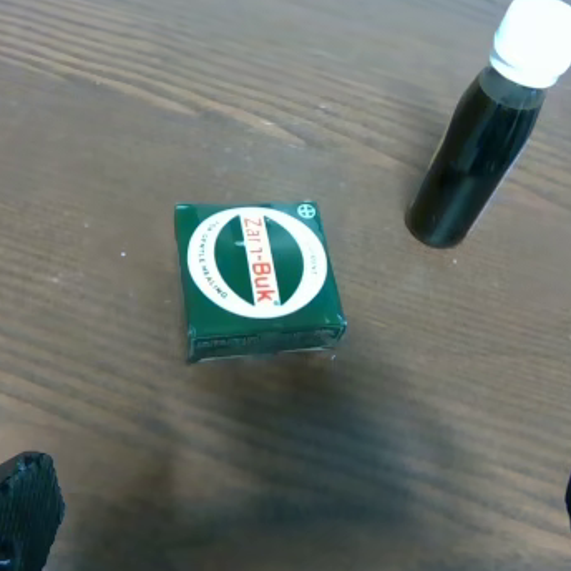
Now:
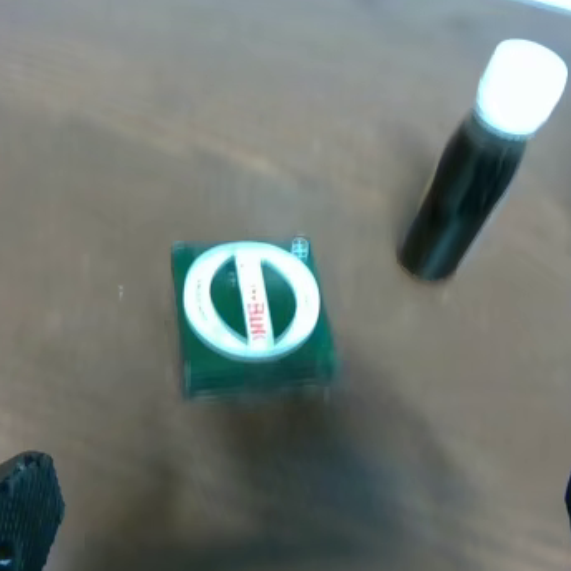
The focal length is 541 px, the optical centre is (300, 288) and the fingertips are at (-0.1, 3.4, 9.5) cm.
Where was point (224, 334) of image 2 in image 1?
[229, 294]
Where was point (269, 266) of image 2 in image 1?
[275, 227]
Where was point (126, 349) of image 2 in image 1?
[129, 312]
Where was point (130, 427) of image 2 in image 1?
[132, 390]
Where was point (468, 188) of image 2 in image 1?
[482, 146]
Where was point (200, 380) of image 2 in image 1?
[203, 342]
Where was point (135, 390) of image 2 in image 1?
[137, 353]
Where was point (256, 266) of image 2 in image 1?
[261, 227]
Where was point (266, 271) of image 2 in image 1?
[271, 231]
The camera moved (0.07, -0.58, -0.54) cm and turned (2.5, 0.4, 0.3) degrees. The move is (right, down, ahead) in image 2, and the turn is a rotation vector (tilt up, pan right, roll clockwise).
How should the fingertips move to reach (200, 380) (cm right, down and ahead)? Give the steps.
Same point in image 1: (203, 342)
Lens distortion: small
Corrected for the turn = (203, 342) rotated by (-2.5, -0.4, -0.3) degrees = (199, 367)
Shift in y = 367 - 380 = -13 px
Pixels from centre = 367 - 288 = 79 px
Depth = (focal length × move down - pixels from centre × move ahead) / shift = (541 × (-0.58) - 79 × (-0.54)) / (-13) = (-313.78 - (-42.66)) / (-13) = -271.12 / (-13) = 20.9 cm
Right of the camera = (x - centre x) × depth / focal length = (200 - 300) × 20.9 / 541 = -3.9 cm
Down from the camera = (y - centre y) × depth / focal length = (380 - 288) × 20.9 / 541 = 3.6 cm
From the fingertips = (right, down, depth) - fingertips = (-3.9, 3.6, 20.9) - (-0.1, 3.4, 9.5) = (-3.8, 0.2, 11.4) cm
If I closed now, would that point be between the fingertips? no
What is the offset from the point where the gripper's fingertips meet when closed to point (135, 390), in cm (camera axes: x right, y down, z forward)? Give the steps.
Same point in image 1: (137, 353)
Lens distortion: small
Corrected for the turn = (137, 353) rotated by (-2.5, -0.4, -0.3) degrees = (132, 378)
Shift in y = 378 - 390 = -12 px
Pixels from centre = 378 - 288 = 90 px
Depth = (focal length × move down - pixels from centre × move ahead) / shift = (541 × (-0.58) - 90 × (-0.54)) / (-12) = (-313.78 - (-48.6)) / (-12) = -265.18 / (-12) = 22.1 cm
Right of the camera = (x - centre x) × depth / focal length = (135 - 300) × 22.1 / 541 = -6.7 cm
Down from the camera = (y - centre y) × depth / focal length = (390 - 288) × 22.1 / 541 = 4.2 cm
From the fingertips = (right, down, depth) - fingertips = (-6.7, 4.2, 22.1) - (-0.1, 3.4, 9.5) = (-6.6, 0.8, 12.6) cm
If I closed now, would that point be between the fingertips? no
